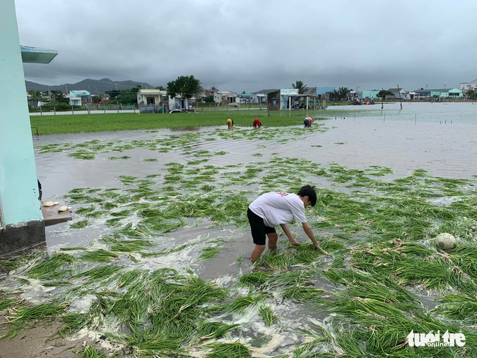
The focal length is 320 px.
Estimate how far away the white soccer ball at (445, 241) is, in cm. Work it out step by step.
Opposite edges: (434, 241), (456, 241)
True size ≈ 29.9 cm
Size in the image = 456 - 434 = 22 px
Depth = focal length · true size / size in the image = 320 · 29.9 / 22 = 434.9 cm
